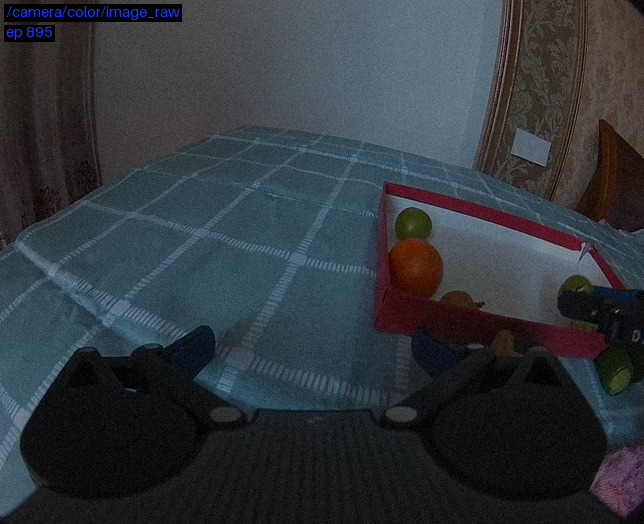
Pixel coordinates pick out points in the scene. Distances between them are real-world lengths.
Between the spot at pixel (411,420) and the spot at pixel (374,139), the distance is 86cm.
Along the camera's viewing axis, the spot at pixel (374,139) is 82cm out.
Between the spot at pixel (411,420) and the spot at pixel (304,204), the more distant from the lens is the spot at pixel (304,204).
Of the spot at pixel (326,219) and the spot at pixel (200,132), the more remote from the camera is the spot at pixel (200,132).
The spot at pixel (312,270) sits 23cm from the camera.
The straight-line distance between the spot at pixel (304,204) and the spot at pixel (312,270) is 11cm.
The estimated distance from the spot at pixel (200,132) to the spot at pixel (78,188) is 49cm.
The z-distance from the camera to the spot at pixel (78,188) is 78cm.
